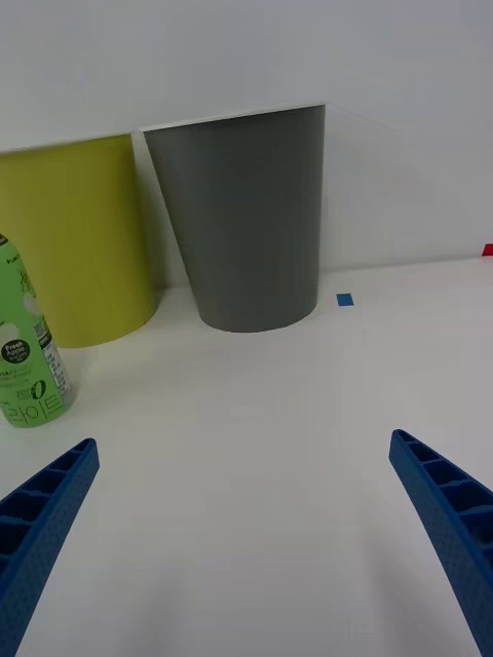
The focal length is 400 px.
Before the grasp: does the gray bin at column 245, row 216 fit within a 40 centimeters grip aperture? yes
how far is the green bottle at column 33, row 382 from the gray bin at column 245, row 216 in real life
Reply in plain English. My estimate is 24.9 centimeters.
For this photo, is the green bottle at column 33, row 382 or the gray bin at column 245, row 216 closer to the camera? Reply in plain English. The green bottle, it seems.
